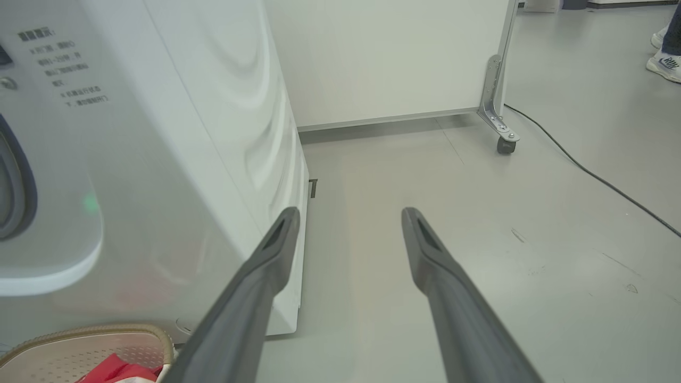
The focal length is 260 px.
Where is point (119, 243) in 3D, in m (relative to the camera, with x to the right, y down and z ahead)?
(-0.189, 0.045, 0.219)

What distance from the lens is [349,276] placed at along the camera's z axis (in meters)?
0.471

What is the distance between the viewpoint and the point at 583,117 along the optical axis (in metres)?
0.771

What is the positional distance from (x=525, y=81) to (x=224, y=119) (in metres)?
1.197

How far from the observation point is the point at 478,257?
1.541ft

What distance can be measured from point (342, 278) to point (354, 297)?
0.139 feet

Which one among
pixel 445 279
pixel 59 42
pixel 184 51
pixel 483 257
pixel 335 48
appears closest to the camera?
pixel 445 279

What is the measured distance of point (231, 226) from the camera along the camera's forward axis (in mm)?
231

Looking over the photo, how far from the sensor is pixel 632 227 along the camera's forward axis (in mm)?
470

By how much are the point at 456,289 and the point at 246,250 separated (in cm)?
22.2

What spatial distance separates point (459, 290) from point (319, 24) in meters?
0.686

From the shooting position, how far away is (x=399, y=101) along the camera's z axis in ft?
2.438

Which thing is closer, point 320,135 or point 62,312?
point 62,312

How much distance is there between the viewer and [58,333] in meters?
0.308

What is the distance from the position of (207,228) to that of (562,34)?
2102mm

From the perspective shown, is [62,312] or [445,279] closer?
[445,279]

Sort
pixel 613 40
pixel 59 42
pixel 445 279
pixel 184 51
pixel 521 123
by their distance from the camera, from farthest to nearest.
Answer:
pixel 613 40 > pixel 521 123 > pixel 184 51 > pixel 59 42 > pixel 445 279

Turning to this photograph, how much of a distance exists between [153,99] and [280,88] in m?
0.347

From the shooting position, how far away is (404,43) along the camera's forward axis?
64.2 centimetres

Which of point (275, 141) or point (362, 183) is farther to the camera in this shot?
point (362, 183)

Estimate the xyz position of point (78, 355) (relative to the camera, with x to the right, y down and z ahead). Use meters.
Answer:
(-0.348, 0.219, 0.326)

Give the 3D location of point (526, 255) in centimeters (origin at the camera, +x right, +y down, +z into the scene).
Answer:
(33.5, 11.5, 46.1)

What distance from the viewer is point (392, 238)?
52.5 centimetres
